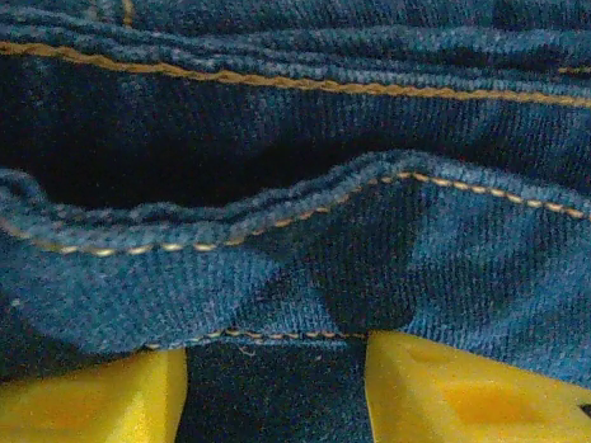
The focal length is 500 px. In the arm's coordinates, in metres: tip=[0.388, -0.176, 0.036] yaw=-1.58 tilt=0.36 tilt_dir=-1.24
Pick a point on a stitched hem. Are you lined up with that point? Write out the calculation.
Stitched hem: at (8, 48)
Going straight down, the gripper lands at: (271, 356)
Error right in the image ≈ -0.036 m
Error up in the image ≈ 0.058 m
Image right, in the arm's axes = (cos(yaw), sin(yaw)) = (cos(-1.58), sin(-1.58)) = (-0.009, -1.000)
Image up, in the arm's axes = (-sin(yaw), cos(yaw)) = (1.000, -0.009)
Move = error right * image right + error up * image up = -0.036 * (-0.009, -1.000) + 0.058 * (1.000, -0.009) = (0.058, 0.035) m
Target = tip + move = (0.388, -0.176) + (0.058, 0.035) = (0.446, -0.141) m
Distance to move = sqrt(0.058^2 + 0.035^2) = 0.068 m
Lined up (within 0.02 m)? 0.068 >= 0.02, so no
